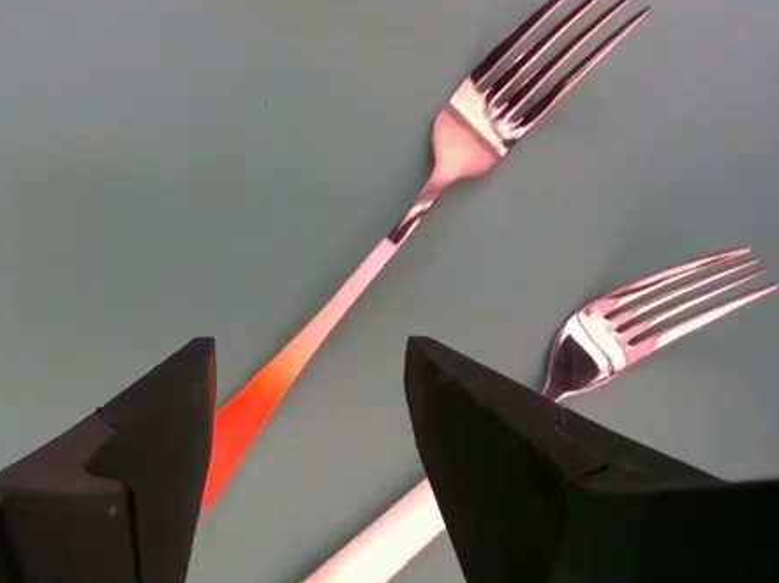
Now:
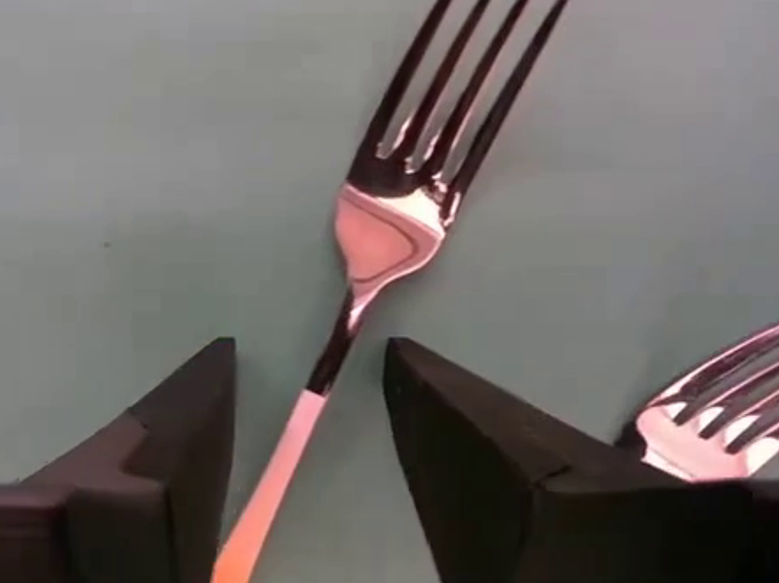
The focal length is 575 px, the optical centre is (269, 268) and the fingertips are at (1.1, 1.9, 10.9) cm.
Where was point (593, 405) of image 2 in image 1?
[556, 289]
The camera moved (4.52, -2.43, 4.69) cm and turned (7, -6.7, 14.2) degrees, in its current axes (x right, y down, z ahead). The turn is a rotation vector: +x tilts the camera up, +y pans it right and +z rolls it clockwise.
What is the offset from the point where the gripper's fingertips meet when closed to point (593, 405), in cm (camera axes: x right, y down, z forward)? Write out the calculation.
In image 1: (556, 289)
Lens distortion: small
Corrected for the turn = (556, 289) rotated by (-7, 6.7, -14.2) degrees = (652, 278)
Parallax in y = 278 - 405 = -127 px
Pixels from centre = 278 - 268 = 10 px
Depth = (focal length * move down - pixels from centre * move ahead) / parallax = (575 * (-2.43) - 10 * 4.69) / (-127) = (-1397.25 - 46.9) / (-127) = -1444.15 / (-127) = 11.4 cm
Right of the camera = (x - centre x) * depth / focal length = (593 - 269) * 11.4 / 575 = 6.4 cm
Down from the camera = (y - centre y) * depth / focal length = (405 - 268) * 11.4 / 575 = 2.7 cm
Offset = (right, down, depth) - fingertips = (6.4, 2.7, 11.4) - (1.1, 1.9, 10.9) = (5.3, 0.8, 0.5) cm
Between the fingers? no
